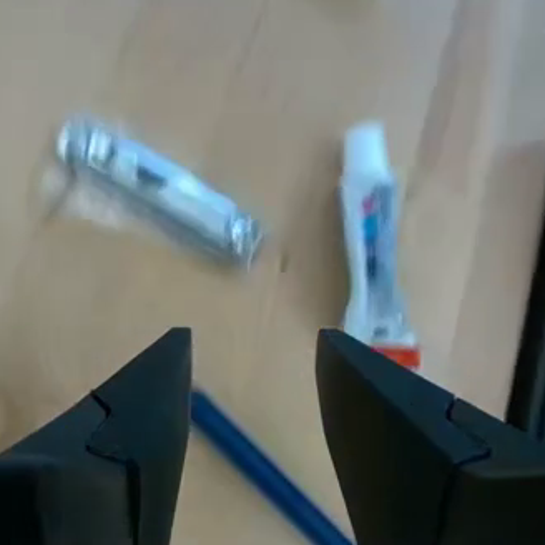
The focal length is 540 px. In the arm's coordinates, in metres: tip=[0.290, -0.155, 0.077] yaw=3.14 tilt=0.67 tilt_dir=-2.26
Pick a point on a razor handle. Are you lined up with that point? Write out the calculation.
Razor handle: pixel (266, 477)
Where the gripper would land, going straight down: (123, 347)
Error right in the image ≈ 0.051 m
Error up in the image ≈ -0.046 m
Image right, in the arm's axes = (cos(yaw), sin(yaw)) = (cos(3.14), sin(3.14)) = (-1.000, 0.002)
Image up, in the arm's axes = (-sin(yaw), cos(yaw)) = (-0.002, -1.000)
Move = error right · image right + error up · image up = 0.051 · (-1.000, 0.002) + (-0.046) · (-0.002, -1.000) = (-0.051, 0.046) m
Target = tip + move = (0.290, -0.155) + (-0.051, 0.046) = (0.239, -0.109) m
Length of the move = √((-0.051)² + 0.046²) = 0.069 m
Lined up (within 0.02 m)? 0.069 ≥ 0.02, so no
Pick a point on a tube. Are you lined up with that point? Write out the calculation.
Tube: pixel (373, 245)
Where the gripper would land, going straight down: (123, 347)
Error right in the image ≈ 0.091 m
Error up in the image ≈ 0.039 m
Image right, in the arm's axes = (cos(yaw), sin(yaw)) = (cos(3.14), sin(3.14)) = (-1.000, 0.002)
Image up, in the arm's axes = (-sin(yaw), cos(yaw)) = (-0.002, -1.000)
Move = error right · image right + error up · image up = 0.091 · (-1.000, 0.002) + 0.039 · (-0.002, -1.000) = (-0.091, -0.039) m
Target = tip + move = (0.290, -0.155) + (-0.091, -0.039) = (0.199, -0.194) m
Length of the move = √((-0.091)² + (-0.039)²) = 0.099 m
Lined up (within 0.02 m)? 0.099 ≥ 0.02, so no
